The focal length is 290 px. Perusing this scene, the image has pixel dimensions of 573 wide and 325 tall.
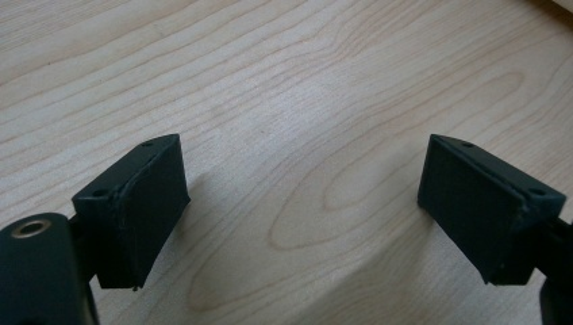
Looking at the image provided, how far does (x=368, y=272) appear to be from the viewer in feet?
0.328

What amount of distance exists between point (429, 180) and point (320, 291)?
0.050 meters

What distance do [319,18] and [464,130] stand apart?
0.083 m

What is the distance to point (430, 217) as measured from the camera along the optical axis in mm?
108

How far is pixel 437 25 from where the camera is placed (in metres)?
0.141

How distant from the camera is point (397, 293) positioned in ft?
0.321

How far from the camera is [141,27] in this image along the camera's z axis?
13.5cm

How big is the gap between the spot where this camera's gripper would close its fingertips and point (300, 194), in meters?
0.017

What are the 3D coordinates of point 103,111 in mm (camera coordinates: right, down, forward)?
(-75, -21, 120)

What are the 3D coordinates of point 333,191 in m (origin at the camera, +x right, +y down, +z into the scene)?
(0.017, 0.011, 0.111)

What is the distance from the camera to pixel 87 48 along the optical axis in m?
0.130

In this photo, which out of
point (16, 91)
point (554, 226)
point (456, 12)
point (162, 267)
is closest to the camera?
point (554, 226)

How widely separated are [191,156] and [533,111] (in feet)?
0.473

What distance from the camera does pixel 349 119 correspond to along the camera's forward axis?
0.399 ft

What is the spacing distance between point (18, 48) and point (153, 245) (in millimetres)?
123

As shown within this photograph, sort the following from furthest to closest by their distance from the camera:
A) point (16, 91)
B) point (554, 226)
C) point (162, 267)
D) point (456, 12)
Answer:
point (456, 12)
point (16, 91)
point (162, 267)
point (554, 226)

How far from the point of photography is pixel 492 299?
97 millimetres

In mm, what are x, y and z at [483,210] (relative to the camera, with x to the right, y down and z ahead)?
(48, 12, 71)

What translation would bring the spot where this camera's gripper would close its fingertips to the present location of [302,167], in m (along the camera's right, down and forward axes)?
(0.001, 0.006, 0.006)

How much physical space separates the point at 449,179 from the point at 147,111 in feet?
0.370

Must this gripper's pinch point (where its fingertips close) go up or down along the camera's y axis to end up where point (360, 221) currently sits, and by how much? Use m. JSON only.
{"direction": "down", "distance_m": 0.026}

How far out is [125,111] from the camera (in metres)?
0.120

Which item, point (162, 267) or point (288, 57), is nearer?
point (162, 267)

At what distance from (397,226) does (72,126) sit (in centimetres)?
13.3

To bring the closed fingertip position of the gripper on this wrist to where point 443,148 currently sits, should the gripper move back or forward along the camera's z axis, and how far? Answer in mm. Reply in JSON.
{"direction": "back", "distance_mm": 24}

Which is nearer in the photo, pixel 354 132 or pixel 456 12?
pixel 354 132

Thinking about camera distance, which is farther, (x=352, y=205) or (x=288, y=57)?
(x=288, y=57)
